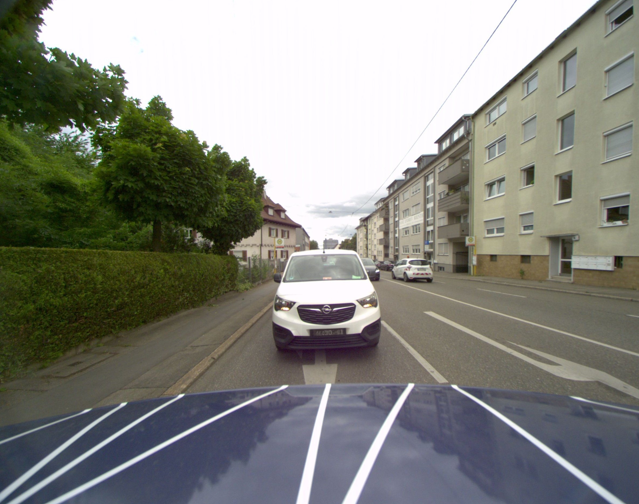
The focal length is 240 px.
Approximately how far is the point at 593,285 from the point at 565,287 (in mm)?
995

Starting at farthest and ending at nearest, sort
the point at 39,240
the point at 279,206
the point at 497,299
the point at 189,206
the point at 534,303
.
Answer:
the point at 279,206 → the point at 497,299 → the point at 534,303 → the point at 39,240 → the point at 189,206

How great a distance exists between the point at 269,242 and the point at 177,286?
24895mm

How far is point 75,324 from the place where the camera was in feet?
12.5

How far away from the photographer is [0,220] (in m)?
7.57

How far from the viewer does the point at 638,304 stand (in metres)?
7.82

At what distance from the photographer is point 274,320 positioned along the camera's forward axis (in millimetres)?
3841

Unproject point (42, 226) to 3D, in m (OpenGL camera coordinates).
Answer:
(-7.89, 0.72, -7.35)

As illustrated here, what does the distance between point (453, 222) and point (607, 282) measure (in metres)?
14.7

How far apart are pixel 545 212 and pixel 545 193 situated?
1125 mm

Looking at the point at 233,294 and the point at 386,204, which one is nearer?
the point at 233,294

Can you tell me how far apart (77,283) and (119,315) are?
99 cm

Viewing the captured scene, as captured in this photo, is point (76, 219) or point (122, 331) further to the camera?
point (76, 219)

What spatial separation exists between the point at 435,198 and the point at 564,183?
13817 mm

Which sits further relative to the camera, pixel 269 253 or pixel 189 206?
pixel 269 253

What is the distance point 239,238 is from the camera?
10.1 metres

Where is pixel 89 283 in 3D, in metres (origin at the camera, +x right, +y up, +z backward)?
(-3.64, -0.51, -4.01)

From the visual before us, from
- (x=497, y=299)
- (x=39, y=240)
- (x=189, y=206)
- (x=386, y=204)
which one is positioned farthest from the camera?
(x=386, y=204)

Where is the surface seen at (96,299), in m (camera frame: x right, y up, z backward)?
(-3.59, -0.78, -4.08)

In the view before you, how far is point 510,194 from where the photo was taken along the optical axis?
16405 millimetres

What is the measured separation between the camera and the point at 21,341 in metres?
3.13

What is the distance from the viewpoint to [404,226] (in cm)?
3773

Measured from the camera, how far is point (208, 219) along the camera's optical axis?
704cm
